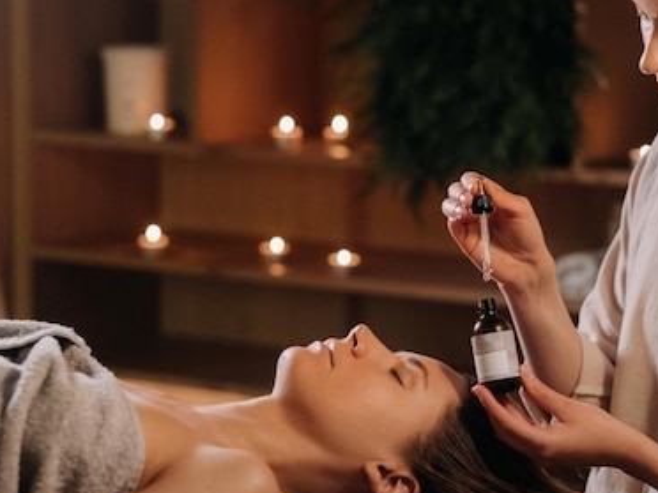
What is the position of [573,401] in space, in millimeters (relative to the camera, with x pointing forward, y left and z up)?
(1859, -285, -181)

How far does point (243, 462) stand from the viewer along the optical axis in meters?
1.69

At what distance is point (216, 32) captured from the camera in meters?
3.98

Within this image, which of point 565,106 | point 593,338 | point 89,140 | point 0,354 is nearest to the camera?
point 0,354

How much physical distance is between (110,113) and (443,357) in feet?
3.47

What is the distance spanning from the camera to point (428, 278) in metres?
3.76

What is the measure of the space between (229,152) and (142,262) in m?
0.36

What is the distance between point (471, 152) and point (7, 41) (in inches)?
57.2

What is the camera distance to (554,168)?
351cm

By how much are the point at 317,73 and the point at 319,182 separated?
11.4 inches

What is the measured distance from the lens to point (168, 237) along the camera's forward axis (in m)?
4.36

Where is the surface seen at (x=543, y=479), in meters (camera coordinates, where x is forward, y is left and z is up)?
(1.92, -0.26, -0.28)

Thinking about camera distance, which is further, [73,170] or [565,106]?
[73,170]

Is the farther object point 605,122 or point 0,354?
point 605,122

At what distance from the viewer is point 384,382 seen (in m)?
1.93

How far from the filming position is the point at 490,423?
1.93m

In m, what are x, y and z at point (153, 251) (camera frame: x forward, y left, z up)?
(4.02, 0.44, -0.01)

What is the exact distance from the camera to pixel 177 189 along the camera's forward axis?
4450 mm

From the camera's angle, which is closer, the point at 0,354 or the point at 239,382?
the point at 0,354

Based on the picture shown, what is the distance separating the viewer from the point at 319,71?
4203 mm

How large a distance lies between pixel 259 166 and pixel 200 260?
45cm

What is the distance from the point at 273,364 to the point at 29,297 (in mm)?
655

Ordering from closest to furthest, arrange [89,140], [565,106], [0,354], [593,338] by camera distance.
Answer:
[0,354] → [593,338] → [565,106] → [89,140]
